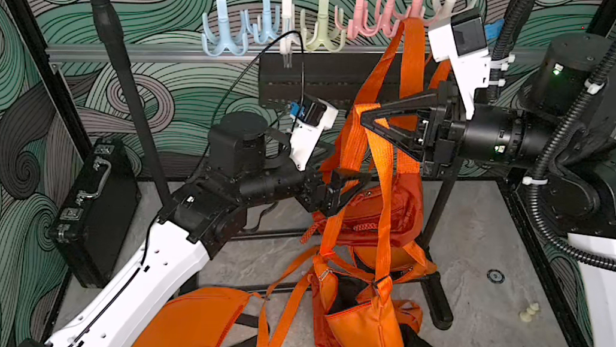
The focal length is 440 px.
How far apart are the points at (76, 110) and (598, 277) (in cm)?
112.7
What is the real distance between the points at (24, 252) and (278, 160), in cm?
67.8
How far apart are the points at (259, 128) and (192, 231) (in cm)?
14.2
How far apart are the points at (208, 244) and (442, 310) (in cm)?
65.0
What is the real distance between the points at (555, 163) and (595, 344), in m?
0.194
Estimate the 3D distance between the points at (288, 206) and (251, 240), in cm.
49.0
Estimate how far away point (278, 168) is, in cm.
57.8
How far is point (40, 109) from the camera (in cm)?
100.1
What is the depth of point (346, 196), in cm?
60.8
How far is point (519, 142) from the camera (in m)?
0.418
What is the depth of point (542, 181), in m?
0.388
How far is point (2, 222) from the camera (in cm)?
86.8
